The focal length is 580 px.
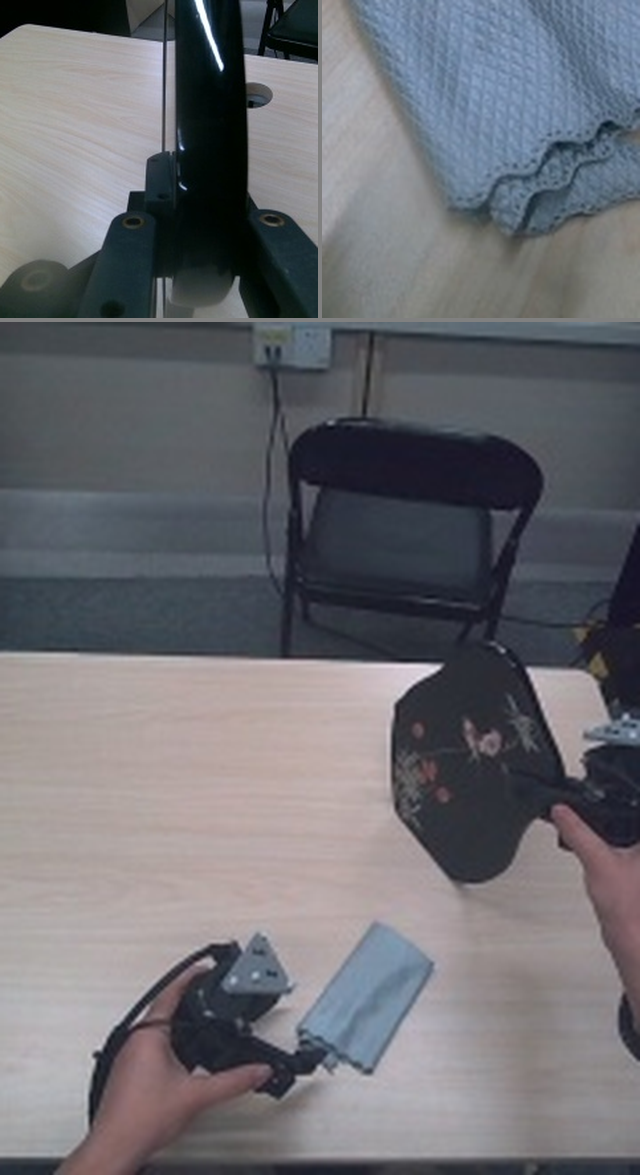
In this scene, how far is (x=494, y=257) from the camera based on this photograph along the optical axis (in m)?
0.13

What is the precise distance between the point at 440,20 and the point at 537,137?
0.04 meters

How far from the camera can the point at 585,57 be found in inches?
5.68

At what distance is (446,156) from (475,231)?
0.058 ft

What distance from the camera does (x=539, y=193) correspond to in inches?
5.10

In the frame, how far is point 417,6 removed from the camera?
0.463ft

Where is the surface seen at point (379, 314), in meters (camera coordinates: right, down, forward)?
(-0.021, 0.031, 0.119)

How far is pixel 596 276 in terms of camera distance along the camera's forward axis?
13.0 centimetres

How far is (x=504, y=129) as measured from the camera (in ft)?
0.42

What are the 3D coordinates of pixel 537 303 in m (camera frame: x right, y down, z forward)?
(0.012, 0.030, 0.126)

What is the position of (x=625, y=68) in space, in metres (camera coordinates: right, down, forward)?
(0.035, -0.023, 0.145)

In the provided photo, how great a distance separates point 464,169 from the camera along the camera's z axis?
0.410 ft

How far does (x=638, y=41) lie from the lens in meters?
0.15

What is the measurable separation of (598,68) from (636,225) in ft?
0.13

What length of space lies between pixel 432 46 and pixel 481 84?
1.5cm

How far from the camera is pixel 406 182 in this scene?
5.14 inches

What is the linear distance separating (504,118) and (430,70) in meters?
0.02
